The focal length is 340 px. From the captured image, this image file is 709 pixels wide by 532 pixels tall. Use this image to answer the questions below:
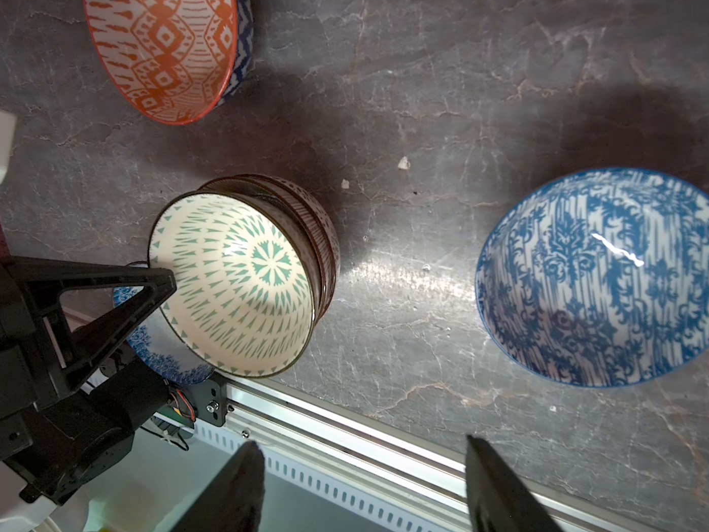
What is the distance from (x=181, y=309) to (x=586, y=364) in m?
0.262

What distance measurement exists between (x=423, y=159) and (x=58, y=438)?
0.384m

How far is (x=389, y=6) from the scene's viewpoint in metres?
0.214

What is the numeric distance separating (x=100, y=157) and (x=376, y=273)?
0.971 feet

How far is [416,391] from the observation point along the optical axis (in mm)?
311

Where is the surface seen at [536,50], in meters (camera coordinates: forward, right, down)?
(0.197, 0.106, -0.117)

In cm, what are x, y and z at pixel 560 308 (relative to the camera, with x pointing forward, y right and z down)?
(22.7, 13.8, 2.6)

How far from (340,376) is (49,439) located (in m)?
0.262

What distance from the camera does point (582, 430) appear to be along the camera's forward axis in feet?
0.884

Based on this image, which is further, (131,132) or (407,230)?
(131,132)

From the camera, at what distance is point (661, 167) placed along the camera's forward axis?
196 millimetres

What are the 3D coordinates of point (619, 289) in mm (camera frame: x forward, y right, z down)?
(211, 166, 13)

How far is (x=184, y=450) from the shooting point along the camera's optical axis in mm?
469

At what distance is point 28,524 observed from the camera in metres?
0.288

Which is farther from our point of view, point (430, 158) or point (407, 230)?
point (407, 230)

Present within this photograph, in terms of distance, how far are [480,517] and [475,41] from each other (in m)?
0.224

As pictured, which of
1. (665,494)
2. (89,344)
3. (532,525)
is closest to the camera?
(532,525)

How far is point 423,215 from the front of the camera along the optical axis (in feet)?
0.828

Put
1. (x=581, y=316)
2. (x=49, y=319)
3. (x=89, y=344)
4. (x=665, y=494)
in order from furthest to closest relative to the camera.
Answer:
(x=665, y=494) → (x=581, y=316) → (x=89, y=344) → (x=49, y=319)

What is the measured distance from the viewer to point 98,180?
13.98 inches

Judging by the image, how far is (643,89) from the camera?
186 millimetres

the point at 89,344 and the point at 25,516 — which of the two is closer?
the point at 89,344

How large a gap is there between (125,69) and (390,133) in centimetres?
19.0
